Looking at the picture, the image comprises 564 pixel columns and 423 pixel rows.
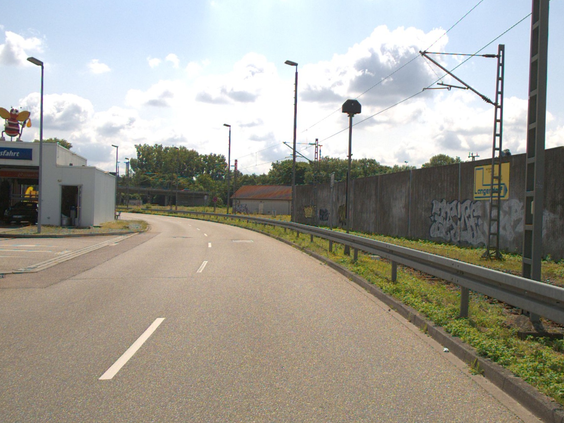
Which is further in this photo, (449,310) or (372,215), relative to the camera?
(372,215)

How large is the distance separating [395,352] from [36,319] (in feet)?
16.5

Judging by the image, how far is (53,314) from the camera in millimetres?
8774

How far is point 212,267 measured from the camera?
1560 cm

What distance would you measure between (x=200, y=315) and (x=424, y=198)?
26641mm

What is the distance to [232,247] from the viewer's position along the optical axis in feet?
76.7

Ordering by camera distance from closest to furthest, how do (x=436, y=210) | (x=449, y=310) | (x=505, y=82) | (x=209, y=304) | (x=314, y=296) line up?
(x=449, y=310)
(x=209, y=304)
(x=314, y=296)
(x=505, y=82)
(x=436, y=210)

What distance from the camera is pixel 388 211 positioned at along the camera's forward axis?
39.1 meters

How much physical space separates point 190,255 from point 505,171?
14.3m

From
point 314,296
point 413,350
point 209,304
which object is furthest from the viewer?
point 314,296

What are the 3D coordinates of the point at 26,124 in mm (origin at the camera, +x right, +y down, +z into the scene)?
(-14602, -4731, 34130)

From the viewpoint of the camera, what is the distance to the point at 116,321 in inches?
322

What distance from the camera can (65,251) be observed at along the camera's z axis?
20463mm

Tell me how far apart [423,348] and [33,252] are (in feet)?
52.8

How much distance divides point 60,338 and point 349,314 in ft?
13.1

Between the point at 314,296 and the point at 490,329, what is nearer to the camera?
the point at 490,329

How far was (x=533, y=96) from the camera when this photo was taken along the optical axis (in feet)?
23.9

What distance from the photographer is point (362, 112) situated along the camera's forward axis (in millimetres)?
19591

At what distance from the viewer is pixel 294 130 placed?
36.8m

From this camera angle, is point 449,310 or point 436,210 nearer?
point 449,310

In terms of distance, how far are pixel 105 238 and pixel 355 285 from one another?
18.9 meters

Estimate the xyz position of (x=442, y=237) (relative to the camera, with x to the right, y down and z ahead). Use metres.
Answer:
(8.52, 1.31, 31.09)

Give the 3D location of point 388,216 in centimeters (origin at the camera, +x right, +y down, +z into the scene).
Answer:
(708, 36, 3909)
